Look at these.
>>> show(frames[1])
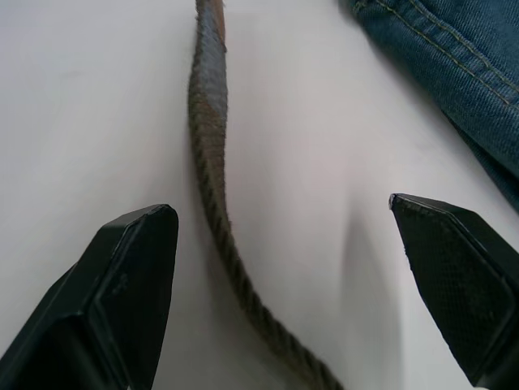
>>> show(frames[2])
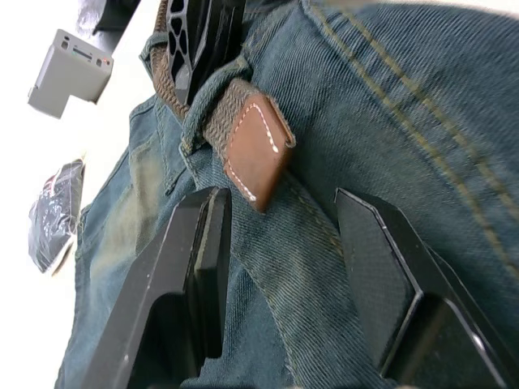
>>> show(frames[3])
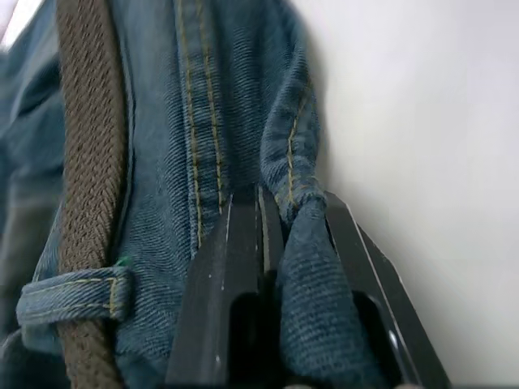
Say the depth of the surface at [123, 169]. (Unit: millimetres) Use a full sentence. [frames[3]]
In camera coordinates, the surface at [123, 169] has a depth of 112 mm.

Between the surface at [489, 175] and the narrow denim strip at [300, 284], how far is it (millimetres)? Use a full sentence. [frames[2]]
The distance from the narrow denim strip at [300, 284] to the surface at [489, 175] is 61 mm.

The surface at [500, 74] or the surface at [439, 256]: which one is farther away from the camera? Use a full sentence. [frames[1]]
Of the surface at [500, 74] and the surface at [439, 256], the one with the larger depth is the surface at [500, 74].

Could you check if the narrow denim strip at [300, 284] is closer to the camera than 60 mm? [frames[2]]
No

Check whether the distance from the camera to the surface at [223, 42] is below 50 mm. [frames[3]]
No

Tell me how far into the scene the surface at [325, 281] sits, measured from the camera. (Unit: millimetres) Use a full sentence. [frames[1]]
From the lens, the surface at [325, 281] is about 107 mm away.

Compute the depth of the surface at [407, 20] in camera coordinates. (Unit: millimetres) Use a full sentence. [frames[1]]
In camera coordinates, the surface at [407, 20] has a depth of 158 mm.

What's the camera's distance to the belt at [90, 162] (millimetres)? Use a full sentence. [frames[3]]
Judging by eye, the belt at [90, 162] is 117 mm from the camera.

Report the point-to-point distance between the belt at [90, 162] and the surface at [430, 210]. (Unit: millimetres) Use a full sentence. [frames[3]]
As the crow flies, the belt at [90, 162] to the surface at [430, 210] is 112 mm.

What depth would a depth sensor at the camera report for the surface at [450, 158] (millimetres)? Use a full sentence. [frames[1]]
The estimated depth of the surface at [450, 158] from the camera is 146 mm.

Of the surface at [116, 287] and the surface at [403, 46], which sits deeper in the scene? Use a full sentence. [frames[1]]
Seen from the camera, of the surface at [116, 287] and the surface at [403, 46] the further one is the surface at [403, 46].

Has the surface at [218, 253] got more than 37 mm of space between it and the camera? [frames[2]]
Yes

